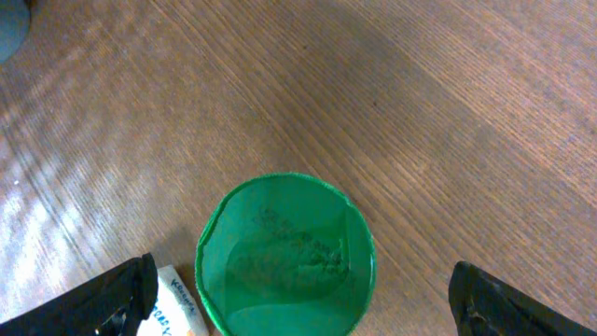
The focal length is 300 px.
Query: How far away is the green-lidded jar at [283, 253] from the hand's fingertips?
Result: 15 mm
